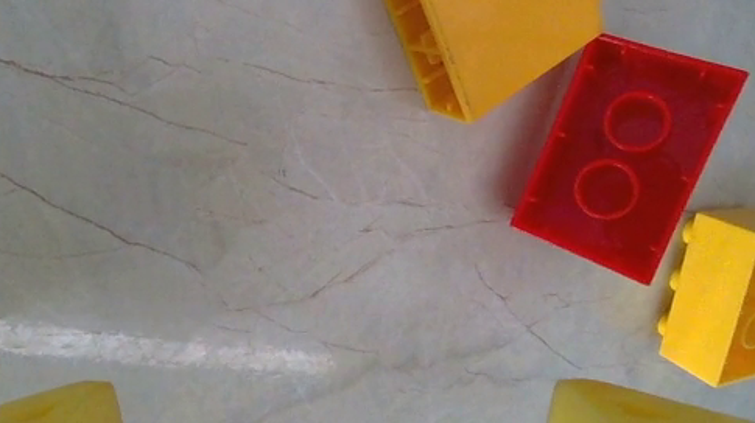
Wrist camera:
Question: If someone viewed this photo upside down, would the yellow-orange lego located at <498, 0> look higher than the red lego located at <643, 111> to them?
Answer: No

Question: If I put my fingers on the left side of the red lego located at <643, 111>, from the camera's view, are they between the red lego located at <643, 111> and the yellow-orange lego located at <498, 0>?
Answer: Yes

Question: Imagine looking back at the camera from the far side of the scene. Would the yellow-orange lego located at <498, 0> be on your left or right compared to the red lego located at <643, 111>?
Answer: Right

